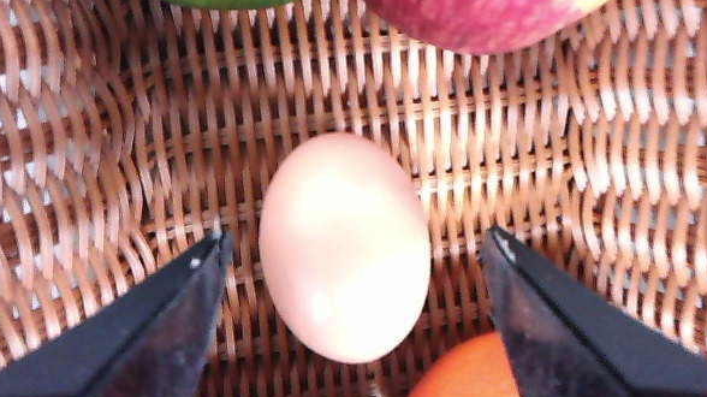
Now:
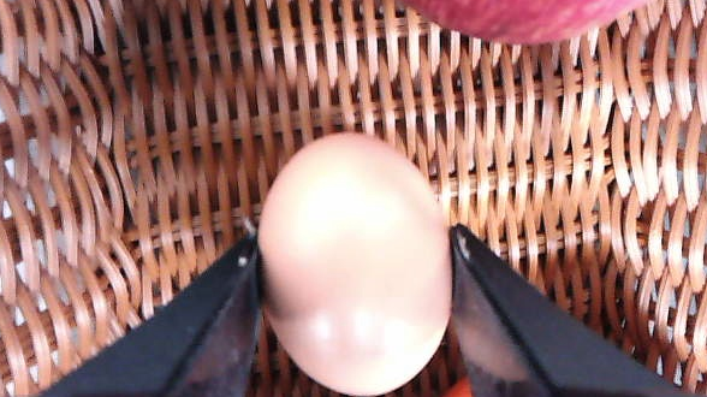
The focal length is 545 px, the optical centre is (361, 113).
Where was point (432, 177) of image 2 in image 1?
[414, 176]
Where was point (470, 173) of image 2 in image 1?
[447, 172]
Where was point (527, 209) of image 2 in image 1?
[497, 204]
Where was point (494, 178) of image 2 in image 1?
[468, 176]
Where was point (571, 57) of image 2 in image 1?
[531, 69]
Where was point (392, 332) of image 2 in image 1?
[377, 298]
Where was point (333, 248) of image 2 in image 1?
[327, 226]
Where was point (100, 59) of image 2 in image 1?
[125, 72]
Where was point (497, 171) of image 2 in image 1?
[470, 169]
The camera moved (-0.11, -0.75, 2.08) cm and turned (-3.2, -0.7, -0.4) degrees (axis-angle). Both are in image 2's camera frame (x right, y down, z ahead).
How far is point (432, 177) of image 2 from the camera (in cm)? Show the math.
Same point in image 1: (414, 176)
Lens distortion: small
Corrected for the turn = (414, 176) rotated by (3.2, 0.7, 0.4) degrees = (420, 146)
Shift in y = 146 − 177 = -31 px
Pixels from centre = 146 − 113 = 33 px
Depth = (focal length × move down − pixels from centre × move ahead) ÷ shift = (545 × (-0.75) − 33 × 2.08) ÷ (-31) = (-408.75 − 68.64) ÷ (-31) = -477.39 ÷ (-31) = 15.4 cm
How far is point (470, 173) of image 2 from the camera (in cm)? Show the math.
Same point in image 1: (447, 172)
Lens distortion: small
Corrected for the turn = (447, 172) rotated by (3.2, 0.7, 0.4) degrees = (453, 142)
Shift in y = 142 − 173 = -31 px
Pixels from centre = 142 − 113 = 29 px
Depth = (focal length × move down − pixels from centre × move ahead) ÷ shift = (545 × (-0.75) − 29 × 2.08) ÷ (-31) = (-408.75 − 60.32) ÷ (-31) = -469.07 ÷ (-31) = 15.1 cm
